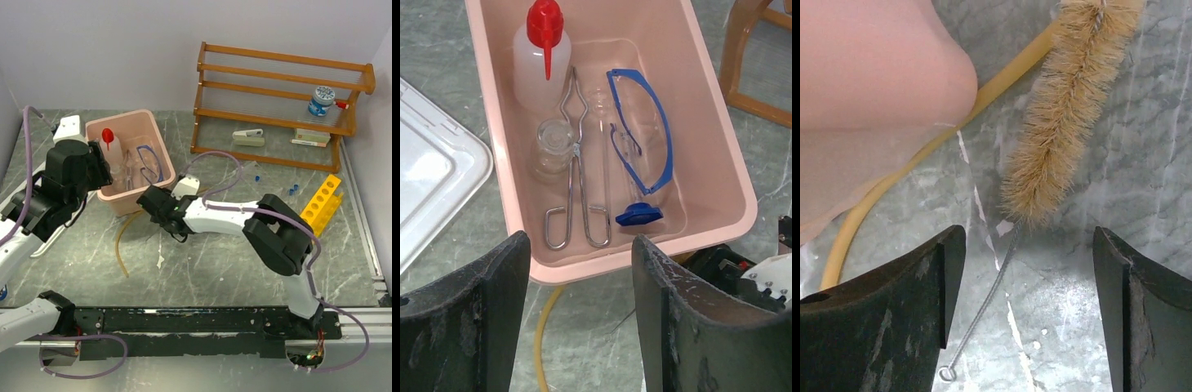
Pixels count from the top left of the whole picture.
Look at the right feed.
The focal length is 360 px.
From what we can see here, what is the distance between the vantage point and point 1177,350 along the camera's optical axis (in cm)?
6.1

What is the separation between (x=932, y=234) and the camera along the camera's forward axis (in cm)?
18.0

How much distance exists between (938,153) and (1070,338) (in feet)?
0.348

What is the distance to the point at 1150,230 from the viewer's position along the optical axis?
0.140 meters

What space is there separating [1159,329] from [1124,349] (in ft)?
0.119

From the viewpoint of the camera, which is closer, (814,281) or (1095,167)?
(1095,167)

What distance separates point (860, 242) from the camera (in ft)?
0.647

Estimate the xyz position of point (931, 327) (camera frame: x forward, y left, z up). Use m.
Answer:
(0.118, 0.021, -0.043)

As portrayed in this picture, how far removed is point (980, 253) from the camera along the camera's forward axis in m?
0.172

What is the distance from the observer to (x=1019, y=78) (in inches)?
5.83

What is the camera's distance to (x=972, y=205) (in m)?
0.168

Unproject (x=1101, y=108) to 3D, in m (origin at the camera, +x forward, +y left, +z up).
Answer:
(0.138, -0.043, 0.035)

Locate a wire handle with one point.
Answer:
(994,288)

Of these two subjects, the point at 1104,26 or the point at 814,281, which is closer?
the point at 1104,26

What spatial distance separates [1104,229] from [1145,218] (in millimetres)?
18

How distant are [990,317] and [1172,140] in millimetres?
118

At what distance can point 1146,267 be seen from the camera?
94 millimetres

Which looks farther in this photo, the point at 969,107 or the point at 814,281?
the point at 814,281

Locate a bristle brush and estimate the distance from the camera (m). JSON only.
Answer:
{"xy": [1070, 107], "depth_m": 0.142}
